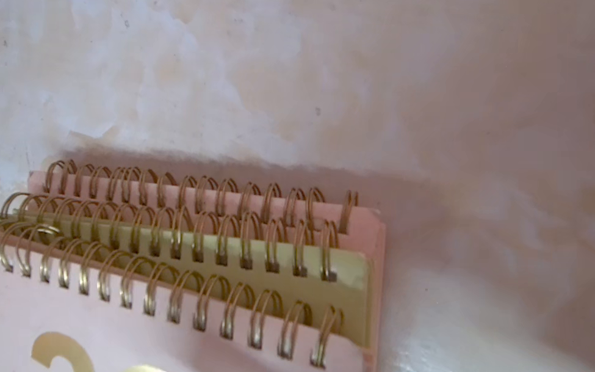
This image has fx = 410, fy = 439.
Would you say the point at (x=191, y=363) or the point at (x=108, y=126) is farther from the camera?
Options: the point at (x=191, y=363) | the point at (x=108, y=126)
=> the point at (x=108, y=126)
Calculate the distance from the point at (x=192, y=367) to the point at (x=222, y=55).
Options: 17.9 cm | 2.8 cm | 9.7 cm | 5.3 cm
=> 9.7 cm
what depth is the point at (x=503, y=274) at
Options: 12.0 cm | 58.5 cm | 20.4 cm | 34.5 cm
=> 12.0 cm
distance camera the point at (x=157, y=298)
Options: 6.0 cm | 3.1 cm | 21.6 cm | 11.4 cm
=> 11.4 cm
I'd like the distance from the camera to the point at (x=192, y=367).
Options: 5.8 cm | 11.0 cm
=> 11.0 cm
Give the depth of the point at (x=224, y=129) relative to the camera.
Options: 21.2 cm | 30.1 cm | 10.5 cm | 14.9 cm
=> 14.9 cm
Tell me the distance from the viewpoint to the point at (x=222, y=55).
Options: 30.6 cm | 7.1 cm | 14.7 cm
=> 14.7 cm
